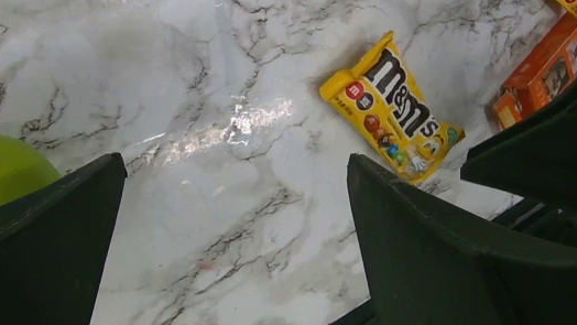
**In the camera image, is it false that the orange pack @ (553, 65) isn't on the yellow packet @ (377, 94)'s left?**
no

**To separate the orange pack from the yellow packet @ (377, 94) by inserting the gripper between them, on which side of the yellow packet @ (377, 94) does it enter in the image, left or right?**
right

